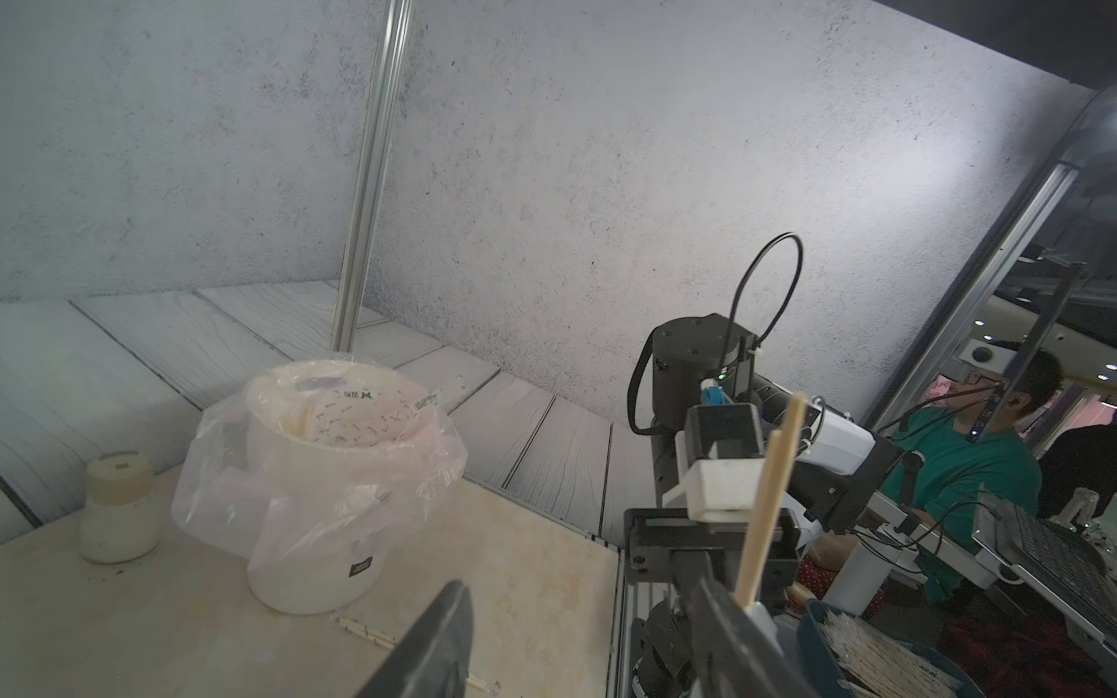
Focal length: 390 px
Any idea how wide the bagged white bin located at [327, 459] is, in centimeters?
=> 22 centimeters
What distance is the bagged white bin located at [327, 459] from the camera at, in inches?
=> 15 inches
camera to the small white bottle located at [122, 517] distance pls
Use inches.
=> 17 inches
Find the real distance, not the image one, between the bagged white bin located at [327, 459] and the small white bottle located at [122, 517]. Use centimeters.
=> 27 centimeters
